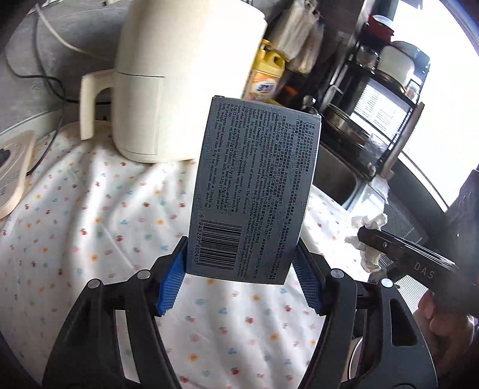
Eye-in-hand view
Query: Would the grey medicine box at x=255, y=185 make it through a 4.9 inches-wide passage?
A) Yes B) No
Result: A) Yes
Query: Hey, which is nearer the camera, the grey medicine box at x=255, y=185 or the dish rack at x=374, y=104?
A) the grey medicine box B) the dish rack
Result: A) the grey medicine box
